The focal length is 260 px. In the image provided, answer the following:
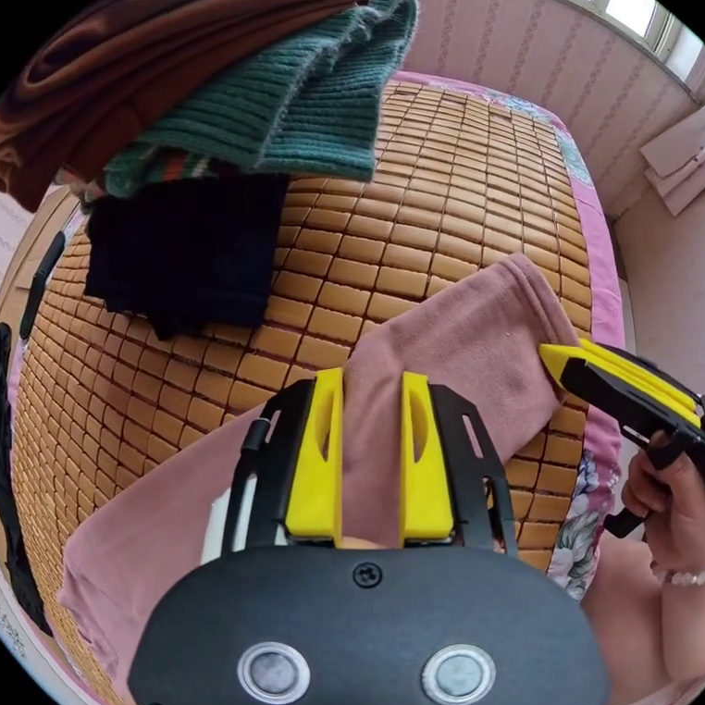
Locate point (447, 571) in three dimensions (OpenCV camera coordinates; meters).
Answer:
(0.019, 0.047, 0.041)

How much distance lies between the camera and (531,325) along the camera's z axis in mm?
131

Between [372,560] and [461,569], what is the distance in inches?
0.79

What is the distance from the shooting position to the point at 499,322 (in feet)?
0.445

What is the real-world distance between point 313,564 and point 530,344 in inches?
5.88

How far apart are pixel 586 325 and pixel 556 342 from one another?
1.90 inches

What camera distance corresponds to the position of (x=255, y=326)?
0.152 m

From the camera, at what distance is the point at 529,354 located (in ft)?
0.416

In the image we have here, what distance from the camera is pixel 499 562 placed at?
41 mm

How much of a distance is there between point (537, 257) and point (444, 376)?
0.391 feet

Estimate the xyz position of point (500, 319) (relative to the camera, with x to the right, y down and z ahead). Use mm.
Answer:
(86, -20, 136)

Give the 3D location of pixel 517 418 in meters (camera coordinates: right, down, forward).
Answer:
(0.089, 0.035, 0.119)

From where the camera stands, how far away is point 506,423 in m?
0.118

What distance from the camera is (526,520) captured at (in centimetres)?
10.6

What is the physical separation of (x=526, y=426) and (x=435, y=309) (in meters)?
0.082

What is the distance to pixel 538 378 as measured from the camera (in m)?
0.122

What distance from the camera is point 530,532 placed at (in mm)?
103
